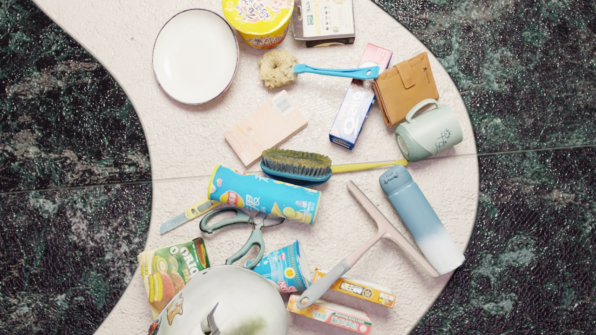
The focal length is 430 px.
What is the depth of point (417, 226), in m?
0.79
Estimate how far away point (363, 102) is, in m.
0.83
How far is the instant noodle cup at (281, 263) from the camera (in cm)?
81.5
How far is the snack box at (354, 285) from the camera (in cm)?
81.1
